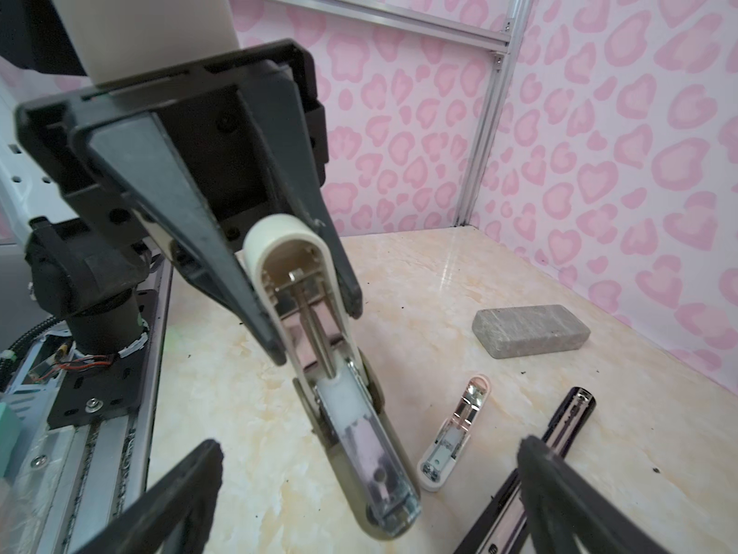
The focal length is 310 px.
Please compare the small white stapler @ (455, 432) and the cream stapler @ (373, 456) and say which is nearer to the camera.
cream stapler
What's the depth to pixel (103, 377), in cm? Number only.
32.4
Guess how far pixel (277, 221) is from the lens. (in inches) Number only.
3.4
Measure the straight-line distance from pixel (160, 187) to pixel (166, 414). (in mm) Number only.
307
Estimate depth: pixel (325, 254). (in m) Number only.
0.087
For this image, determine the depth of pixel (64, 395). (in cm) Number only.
30.2
